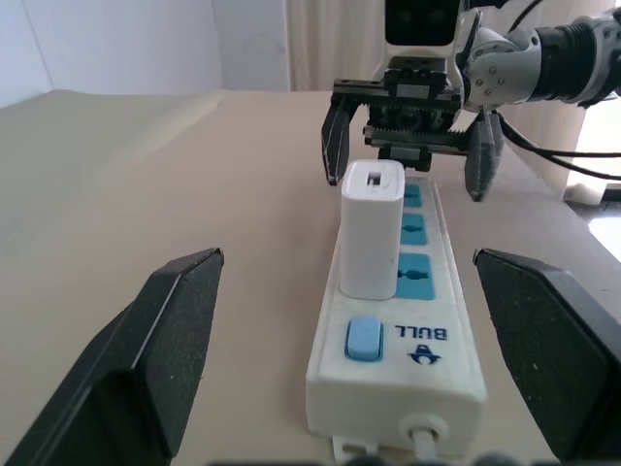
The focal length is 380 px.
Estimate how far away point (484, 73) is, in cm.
29.2
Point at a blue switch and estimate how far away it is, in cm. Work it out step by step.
Position in the image: (365, 330)
Edge pixels: (346, 339), (382, 339)
Size in the image = 382 - 346 = 36 px
Actual size: about 1.3 cm
Depth = focal length * actual size / size in the image = 380 * 1.3 / 36 = 13.7 cm
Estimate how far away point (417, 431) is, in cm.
13.3
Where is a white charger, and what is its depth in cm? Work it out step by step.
Position in the image: (374, 183)
Edge pixels: (369, 299), (374, 160)
Size in the image = sqrt((374 - 369)^2 + (299 - 160)^2) = 139 px
Actual size: about 6.0 cm
Depth = focal length * actual size / size in the image = 380 * 6.0 / 139 = 16.4 cm
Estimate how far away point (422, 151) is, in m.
0.244
